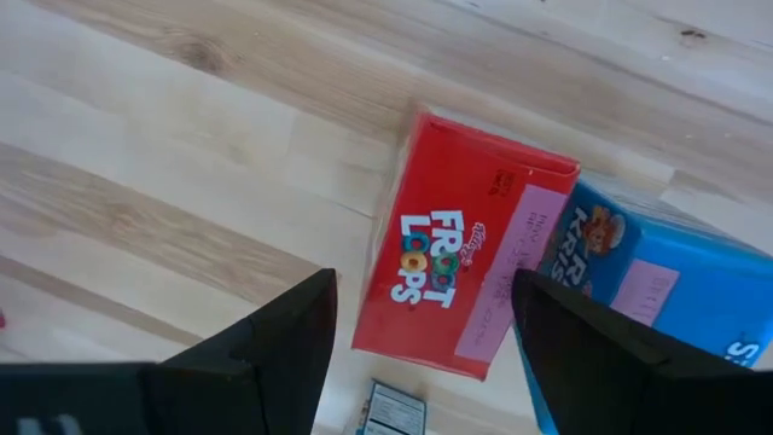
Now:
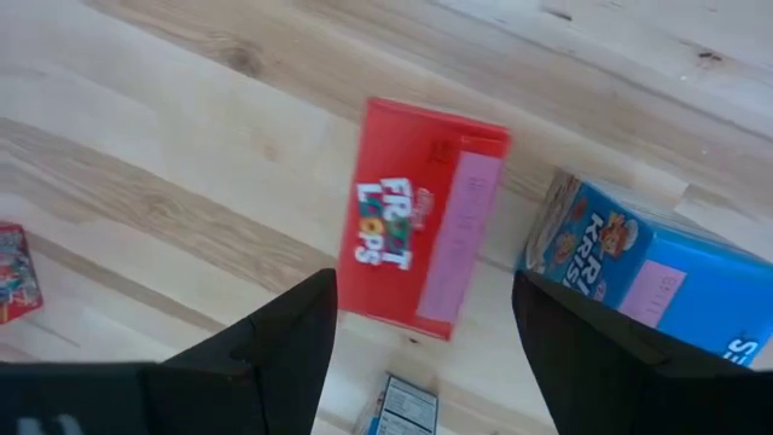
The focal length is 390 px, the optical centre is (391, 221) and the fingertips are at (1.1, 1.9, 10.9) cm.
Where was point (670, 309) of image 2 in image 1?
[664, 313]
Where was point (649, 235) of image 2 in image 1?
[636, 231]
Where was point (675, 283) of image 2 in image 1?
[668, 283]
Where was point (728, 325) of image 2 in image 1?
[727, 328]
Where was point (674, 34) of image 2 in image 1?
[654, 12]
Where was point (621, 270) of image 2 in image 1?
[608, 270]
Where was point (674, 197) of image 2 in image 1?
[660, 184]
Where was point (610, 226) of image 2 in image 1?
[595, 221]
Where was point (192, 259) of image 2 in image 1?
[161, 270]
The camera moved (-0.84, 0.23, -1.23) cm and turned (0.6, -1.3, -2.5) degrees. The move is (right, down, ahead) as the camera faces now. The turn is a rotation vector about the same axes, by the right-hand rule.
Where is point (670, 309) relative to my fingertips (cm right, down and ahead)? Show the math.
In image 1: (664, 313)
Lens distortion: small
With the camera's turn undone = (664, 313) rotated by (-0.6, 1.3, 2.5) degrees = (674, 331)
Parallax in y = 331 - 309 = 22 px
Pixels from centre = 331 - 221 = 110 px
Depth = (focal length * move down - pixels from centre * move ahead) / parallax = (390 * 0.23 - 110 * (-1.23)) / 22 = (89.7 - (-135.3)) / 22 = 225 / 22 = 10.2 cm
Right of the camera = (x - centre x) * depth / focal length = (670 - 391) * 10.2 / 390 = 7.3 cm
Down from the camera = (y - centre y) * depth / focal length = (309 - 221) * 10.2 / 390 = 2.3 cm
Offset = (right, down, depth) - fingertips = (7.3, 2.3, 10.2) - (1.1, 1.9, 10.9) = (6.2, 0.4, -0.7) cm
Between the fingers? no
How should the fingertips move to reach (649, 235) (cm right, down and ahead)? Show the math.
In image 1: (636, 231)
Lens distortion: small
With the camera's turn undone = (636, 231) rotated by (-0.6, 1.3, 2.5) degrees = (648, 246)
Parallax in y = 246 - 235 = 11 px
Pixels from centre = 246 - 221 = 25 px
Depth = (focal length * move down - pixels from centre * move ahead) / parallax = (390 * 0.23 - 25 * (-1.23)) / 11 = (89.7 - (-30.75)) / 11 = 120.45 / 11 = 11.0 cm
Right of the camera = (x - centre x) * depth / focal length = (649 - 391) * 11.0 / 390 = 7.3 cm
Down from the camera = (y - centre y) * depth / focal length = (235 - 221) * 11.0 / 390 = 0.4 cm
Offset = (right, down, depth) - fingertips = (7.3, 0.4, 11.0) - (1.1, 1.9, 10.9) = (6.2, -1.5, 0.1) cm
Between the fingers? no
